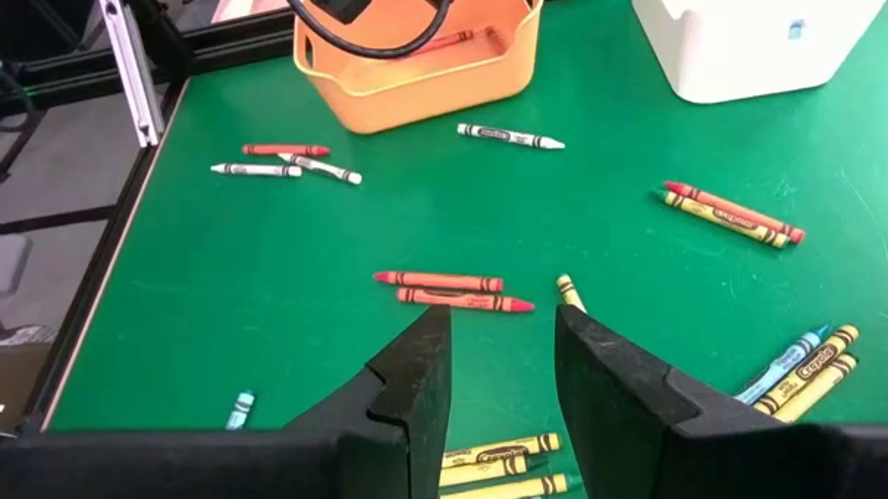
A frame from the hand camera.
**Question:** Operator question: is the yellow crayon at (840, 369) on the right of the gripper? Format: JSON
**Answer:** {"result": true}

**Question:** Operator question: is the yellow-green crayon at (731, 222) on the right of the gripper? Format: JSON
**Answer:** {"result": true}

**Question:** Operator question: is the yellowish crayon at (546, 486) on the right of the gripper? Format: JSON
**Answer:** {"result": true}

**Question:** Operator question: is the white bin at (749, 43) on the right of the gripper? Format: JSON
**Answer:** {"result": true}

**Question:** Break down the path from the hand to the orange tray at (471, 68) into its three gripper-frame parts. Use inches. Format: JSON Count right and down and forward as positive.
**Answer:** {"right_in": -0.3, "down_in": -2.3, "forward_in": 12.4}

